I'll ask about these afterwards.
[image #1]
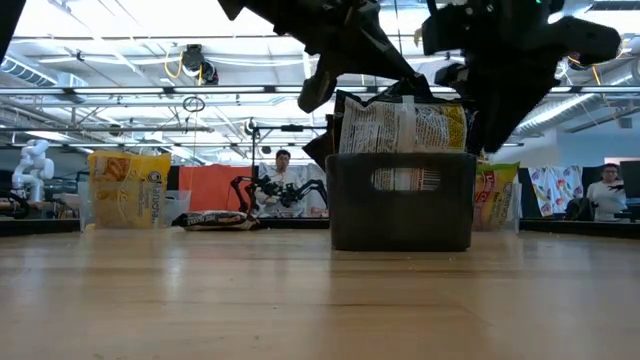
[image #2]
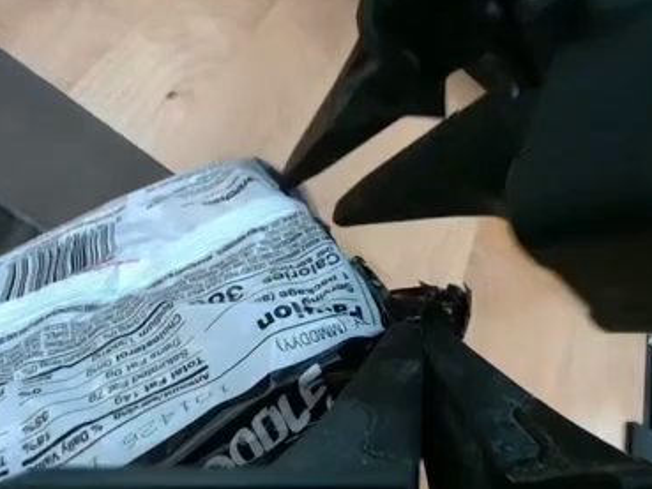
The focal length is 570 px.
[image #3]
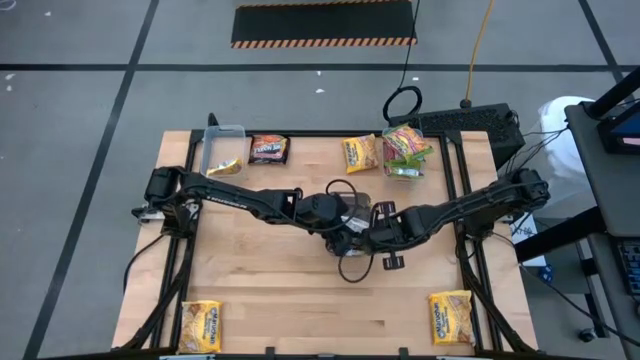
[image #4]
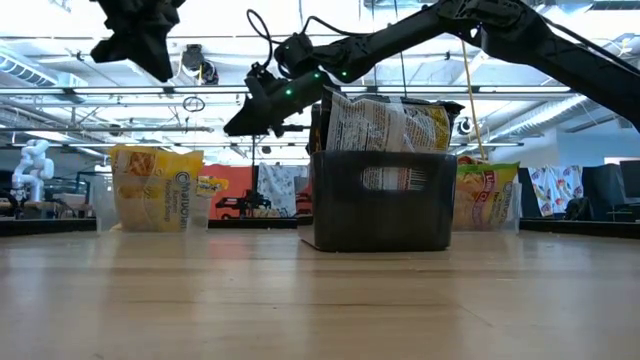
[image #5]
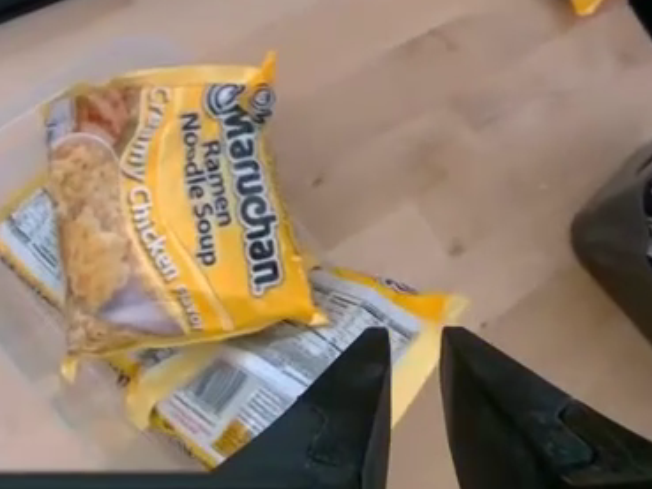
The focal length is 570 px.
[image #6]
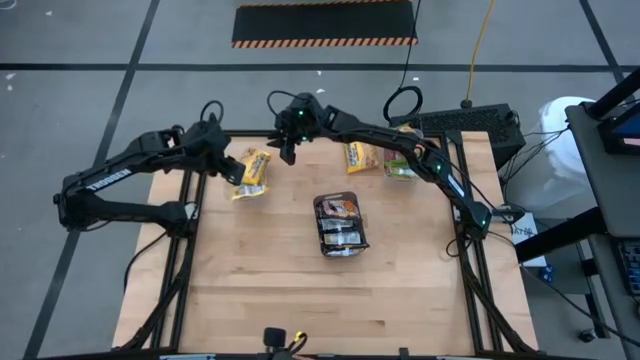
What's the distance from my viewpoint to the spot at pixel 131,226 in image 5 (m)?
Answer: 0.258 m.
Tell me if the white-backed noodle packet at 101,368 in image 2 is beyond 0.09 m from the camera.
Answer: Yes.
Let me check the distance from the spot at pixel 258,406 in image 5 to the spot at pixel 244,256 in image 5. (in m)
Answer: 0.064 m.
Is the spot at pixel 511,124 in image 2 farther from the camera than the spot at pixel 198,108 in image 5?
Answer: No.
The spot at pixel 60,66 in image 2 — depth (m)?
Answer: 0.275 m.
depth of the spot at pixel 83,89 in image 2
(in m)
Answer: 0.276 m.
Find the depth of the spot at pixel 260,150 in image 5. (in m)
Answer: 0.257 m.
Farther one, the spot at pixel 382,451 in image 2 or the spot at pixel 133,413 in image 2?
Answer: The spot at pixel 133,413 in image 2.
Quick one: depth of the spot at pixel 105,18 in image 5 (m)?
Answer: 0.352 m.
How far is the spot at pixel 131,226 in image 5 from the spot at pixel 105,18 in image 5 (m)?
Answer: 0.165 m.
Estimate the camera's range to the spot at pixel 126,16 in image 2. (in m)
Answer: 0.304 m.
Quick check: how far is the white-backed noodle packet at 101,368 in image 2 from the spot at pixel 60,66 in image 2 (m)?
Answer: 0.200 m.
